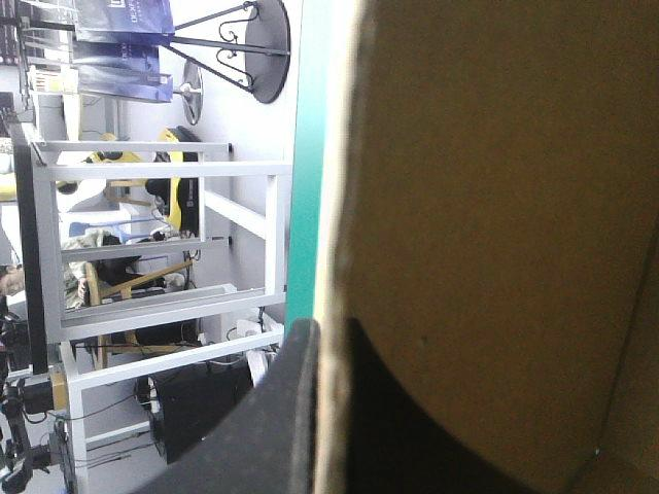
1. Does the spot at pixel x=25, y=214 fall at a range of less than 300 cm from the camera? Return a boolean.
true
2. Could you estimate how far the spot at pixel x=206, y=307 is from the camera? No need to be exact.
approx. 275 cm
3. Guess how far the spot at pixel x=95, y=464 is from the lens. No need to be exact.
approx. 315 cm
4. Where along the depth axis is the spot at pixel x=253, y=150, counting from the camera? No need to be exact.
approx. 361 cm
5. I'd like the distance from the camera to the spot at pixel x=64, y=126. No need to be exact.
approx. 488 cm
